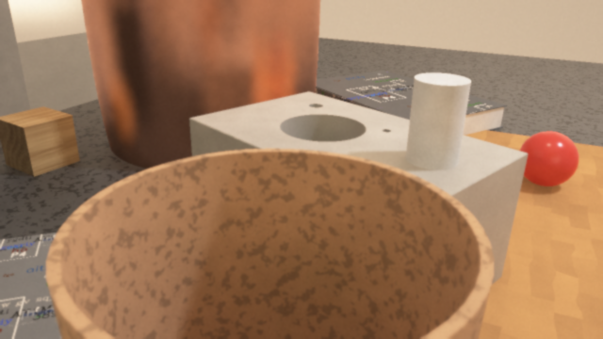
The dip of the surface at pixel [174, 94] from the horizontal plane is 88 degrees.
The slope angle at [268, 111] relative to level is 0 degrees.
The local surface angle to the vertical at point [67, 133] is 0 degrees.
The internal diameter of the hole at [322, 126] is 49 mm.
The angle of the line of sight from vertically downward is 67 degrees.
